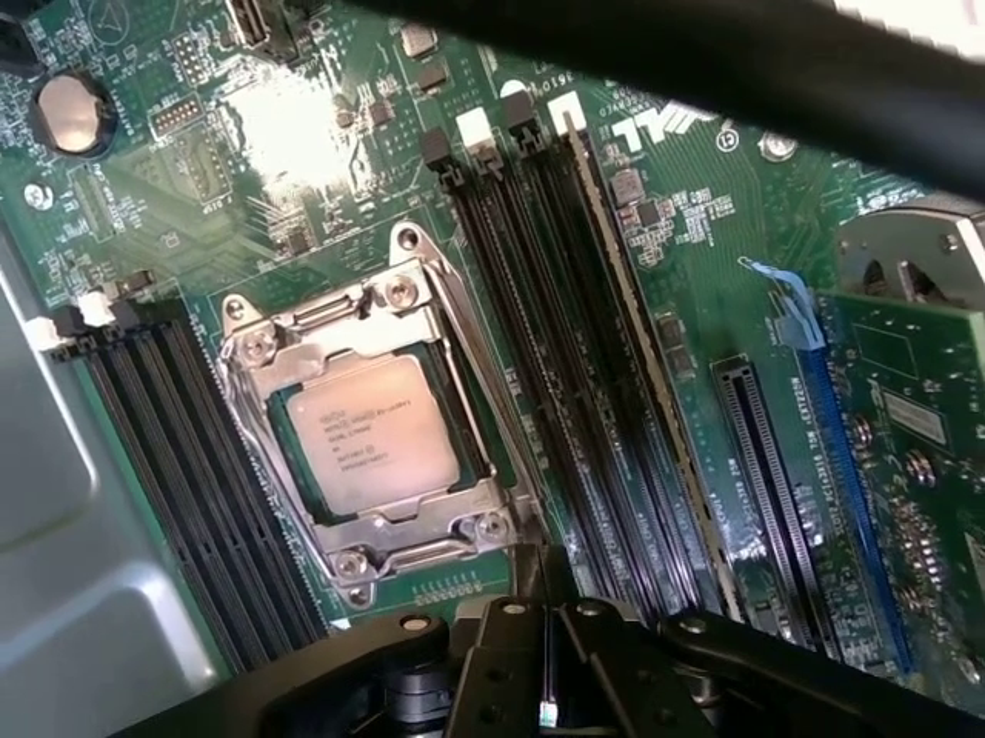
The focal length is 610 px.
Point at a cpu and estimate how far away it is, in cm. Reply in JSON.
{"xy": [370, 440], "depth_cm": 16.8}
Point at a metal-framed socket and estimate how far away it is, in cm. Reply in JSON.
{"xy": [270, 362], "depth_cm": 17.1}
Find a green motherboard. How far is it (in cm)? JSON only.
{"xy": [294, 152], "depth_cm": 16.3}
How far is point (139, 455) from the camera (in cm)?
18.8
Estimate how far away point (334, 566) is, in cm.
18.3
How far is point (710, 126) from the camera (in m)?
0.144
